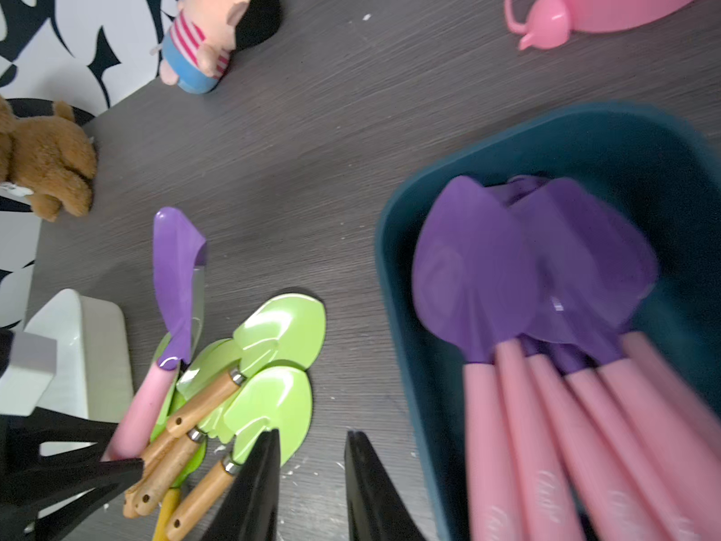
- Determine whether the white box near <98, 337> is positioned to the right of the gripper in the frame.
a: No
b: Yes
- a: No
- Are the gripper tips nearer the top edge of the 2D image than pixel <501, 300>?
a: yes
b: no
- b: no
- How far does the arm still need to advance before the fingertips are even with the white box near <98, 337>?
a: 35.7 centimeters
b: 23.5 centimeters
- b: 23.5 centimeters
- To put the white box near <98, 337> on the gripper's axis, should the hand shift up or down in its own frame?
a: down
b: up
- a: down
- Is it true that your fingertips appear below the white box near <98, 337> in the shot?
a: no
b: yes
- b: yes
